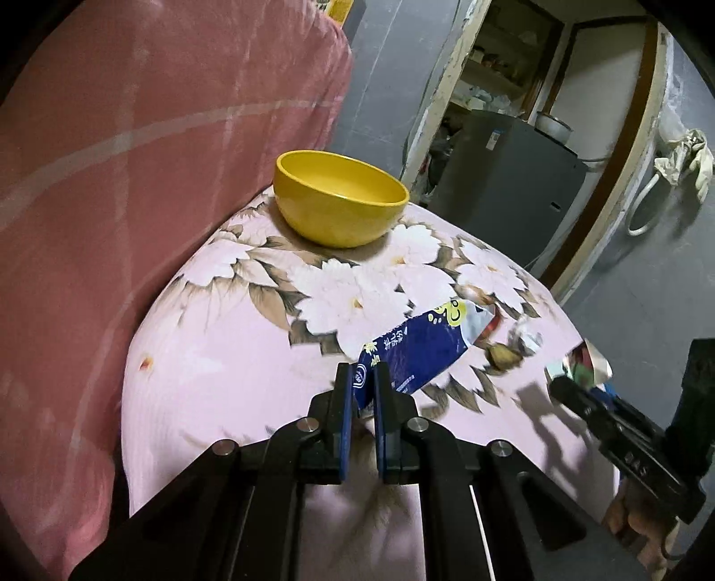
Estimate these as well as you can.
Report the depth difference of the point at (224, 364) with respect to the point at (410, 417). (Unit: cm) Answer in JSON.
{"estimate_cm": 4.6}
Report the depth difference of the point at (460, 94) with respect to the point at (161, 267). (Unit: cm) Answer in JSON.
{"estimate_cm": 123.7}
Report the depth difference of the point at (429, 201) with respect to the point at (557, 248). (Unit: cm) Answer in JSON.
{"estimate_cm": 54.8}
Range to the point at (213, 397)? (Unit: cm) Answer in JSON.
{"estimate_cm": 11.4}
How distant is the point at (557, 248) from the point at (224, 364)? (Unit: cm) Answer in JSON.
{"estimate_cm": 129.4}
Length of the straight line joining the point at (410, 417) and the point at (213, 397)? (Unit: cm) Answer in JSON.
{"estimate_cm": 9.3}
